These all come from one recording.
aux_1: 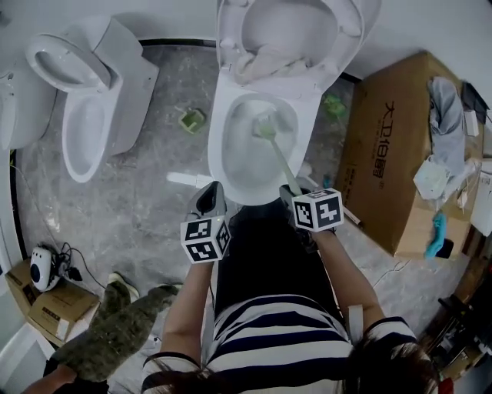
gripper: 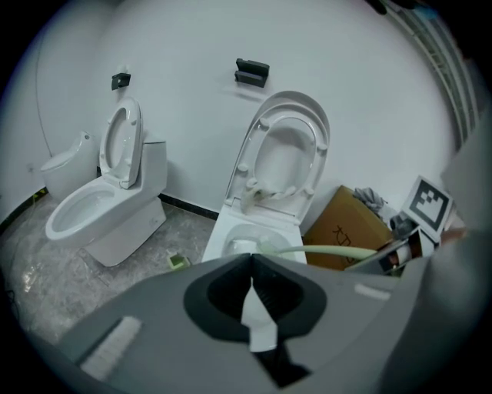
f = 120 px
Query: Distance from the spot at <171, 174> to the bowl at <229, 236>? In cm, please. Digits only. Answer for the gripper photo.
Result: 74.9
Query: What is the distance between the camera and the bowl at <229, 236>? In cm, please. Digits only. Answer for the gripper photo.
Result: 42.9
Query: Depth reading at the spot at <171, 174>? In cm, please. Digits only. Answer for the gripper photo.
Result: 81.9
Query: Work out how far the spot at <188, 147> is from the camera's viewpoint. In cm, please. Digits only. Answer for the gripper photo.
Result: 71.4
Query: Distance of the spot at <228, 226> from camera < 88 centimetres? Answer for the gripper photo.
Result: yes
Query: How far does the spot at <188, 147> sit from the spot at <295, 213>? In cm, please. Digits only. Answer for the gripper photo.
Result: 78.2
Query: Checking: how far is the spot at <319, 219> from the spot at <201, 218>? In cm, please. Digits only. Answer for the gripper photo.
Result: 99.9
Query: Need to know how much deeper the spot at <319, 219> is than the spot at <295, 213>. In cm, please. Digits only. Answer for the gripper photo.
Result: 31.2
